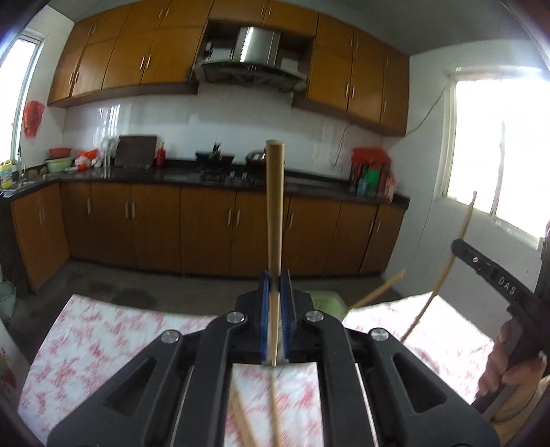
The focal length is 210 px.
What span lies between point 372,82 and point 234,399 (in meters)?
2.183

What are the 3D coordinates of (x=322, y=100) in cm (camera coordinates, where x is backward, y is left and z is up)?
(-143.7, -38.9, 97.6)

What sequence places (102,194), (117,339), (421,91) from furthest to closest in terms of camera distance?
(421,91) → (102,194) → (117,339)

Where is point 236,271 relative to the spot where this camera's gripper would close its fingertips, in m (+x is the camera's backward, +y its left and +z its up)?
(-1.431, 0.284, -0.319)

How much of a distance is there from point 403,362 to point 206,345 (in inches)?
2.67

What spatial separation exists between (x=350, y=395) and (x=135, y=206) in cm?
153.8

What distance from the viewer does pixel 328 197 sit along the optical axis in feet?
4.934

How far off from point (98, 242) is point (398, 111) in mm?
2884

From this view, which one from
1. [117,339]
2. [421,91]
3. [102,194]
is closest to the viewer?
[117,339]

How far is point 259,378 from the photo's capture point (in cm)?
30.8

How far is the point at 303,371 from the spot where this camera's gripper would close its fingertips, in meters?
0.327

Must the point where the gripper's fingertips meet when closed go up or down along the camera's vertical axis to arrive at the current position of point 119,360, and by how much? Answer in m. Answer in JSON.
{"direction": "down", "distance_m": 0.218}

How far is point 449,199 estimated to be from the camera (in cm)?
124.0

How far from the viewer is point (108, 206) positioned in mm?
1169

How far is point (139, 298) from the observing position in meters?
1.156

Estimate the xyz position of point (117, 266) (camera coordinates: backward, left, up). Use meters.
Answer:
(-1.380, 1.301, -0.354)

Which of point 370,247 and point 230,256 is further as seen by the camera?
point 370,247

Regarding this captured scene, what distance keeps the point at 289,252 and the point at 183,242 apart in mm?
784

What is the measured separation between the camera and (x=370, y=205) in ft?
5.264

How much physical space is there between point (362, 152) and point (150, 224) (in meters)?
1.973

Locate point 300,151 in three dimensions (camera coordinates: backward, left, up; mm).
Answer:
(-1910, -253, 686)

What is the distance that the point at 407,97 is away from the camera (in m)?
1.539

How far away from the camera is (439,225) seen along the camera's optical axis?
134.1 cm

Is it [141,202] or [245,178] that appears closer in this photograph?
[141,202]

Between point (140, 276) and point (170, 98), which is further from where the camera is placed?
point (170, 98)

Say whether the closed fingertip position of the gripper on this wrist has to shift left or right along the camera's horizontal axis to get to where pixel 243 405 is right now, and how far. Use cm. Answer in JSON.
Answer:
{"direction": "left", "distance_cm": 5.0}

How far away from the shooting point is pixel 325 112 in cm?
169.4
